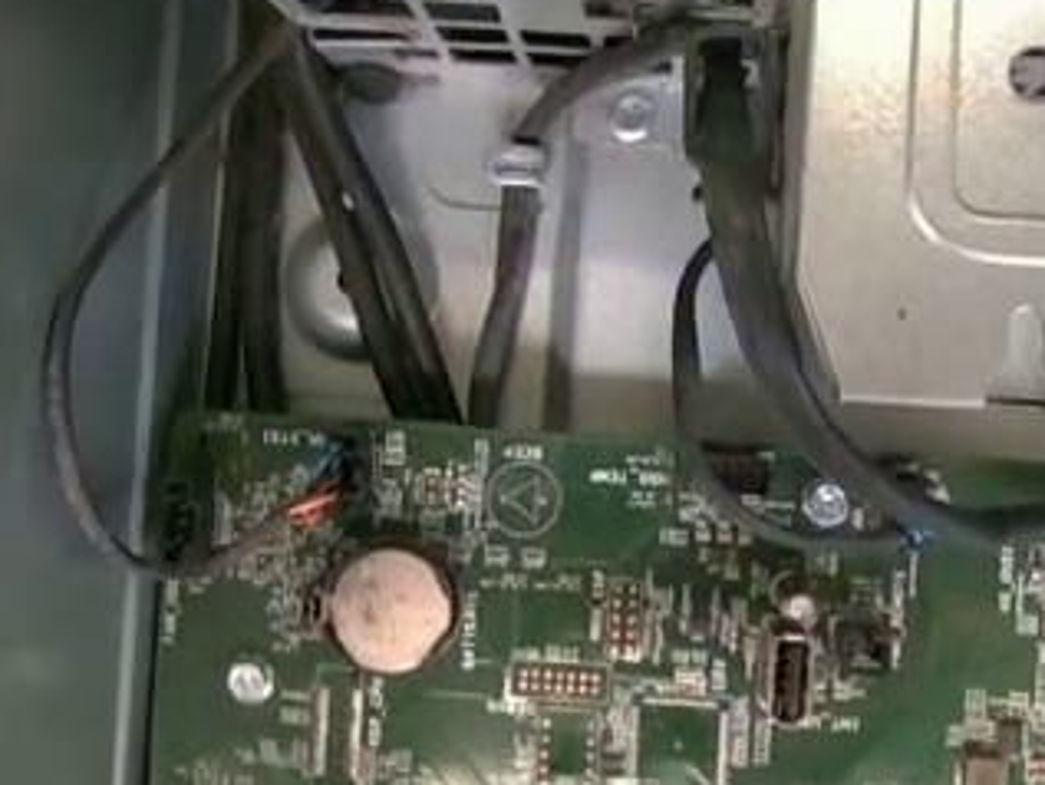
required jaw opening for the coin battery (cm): 2.2
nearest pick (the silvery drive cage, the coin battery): silvery drive cage
